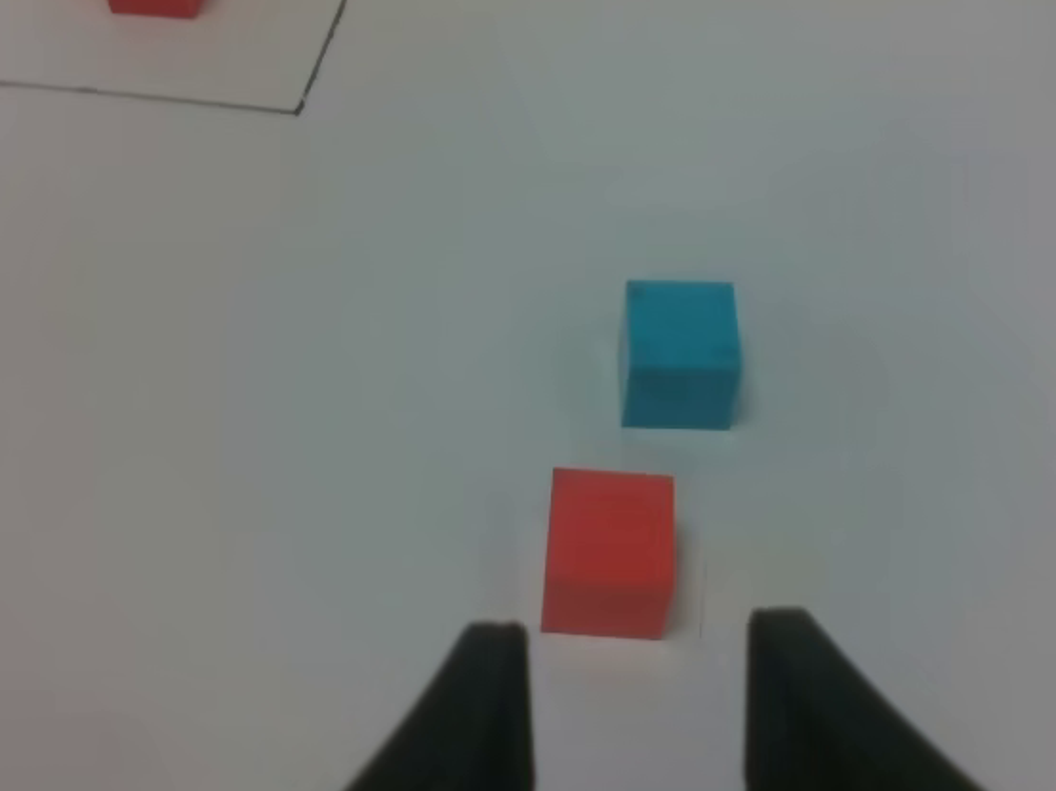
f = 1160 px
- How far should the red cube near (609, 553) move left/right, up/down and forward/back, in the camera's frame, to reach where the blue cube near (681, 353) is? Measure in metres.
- right by 0.026 metres; up by 0.064 metres; forward by 0.048 metres
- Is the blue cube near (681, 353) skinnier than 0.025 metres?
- no
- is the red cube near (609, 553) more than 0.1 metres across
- no
